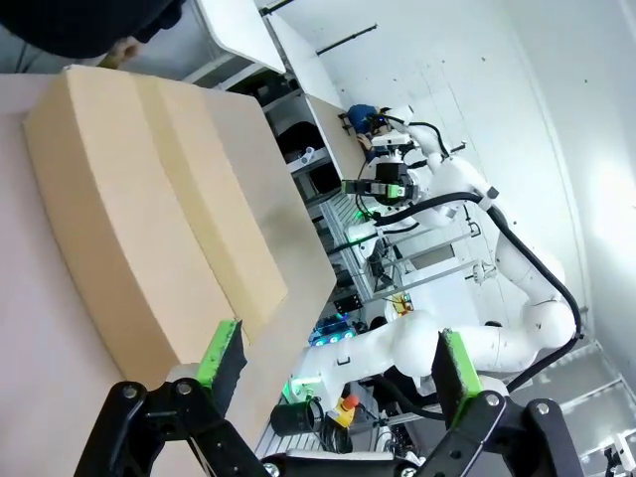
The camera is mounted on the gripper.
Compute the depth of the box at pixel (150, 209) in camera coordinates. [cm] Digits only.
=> 33
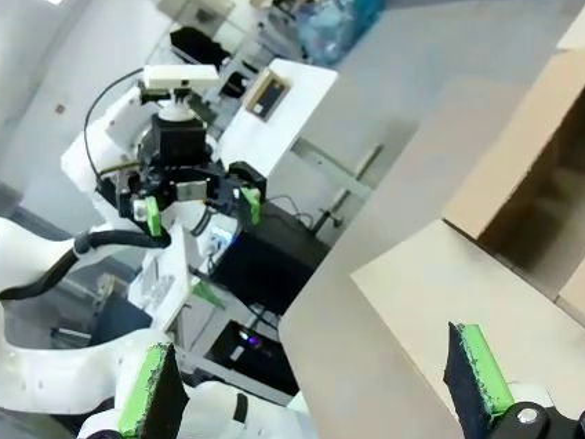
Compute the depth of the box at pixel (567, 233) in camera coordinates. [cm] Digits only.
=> 51
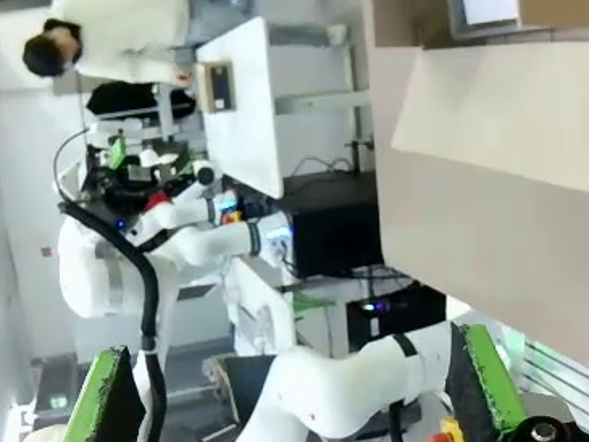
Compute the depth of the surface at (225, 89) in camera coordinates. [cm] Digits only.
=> 208
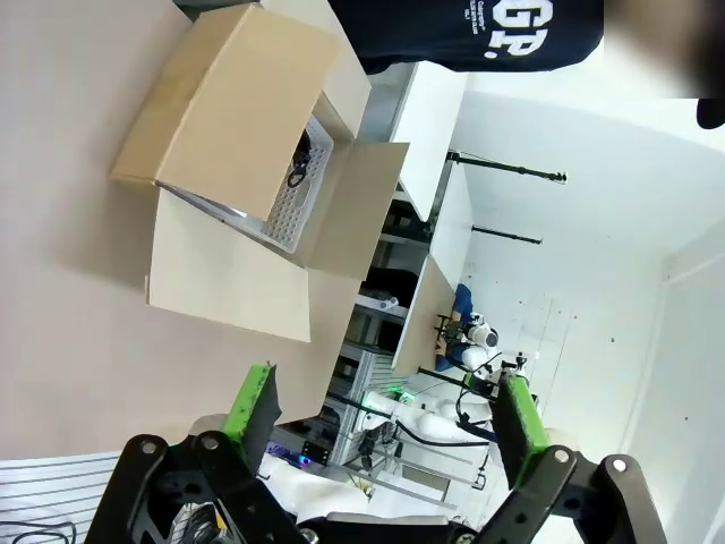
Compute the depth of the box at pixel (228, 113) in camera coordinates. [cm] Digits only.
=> 39
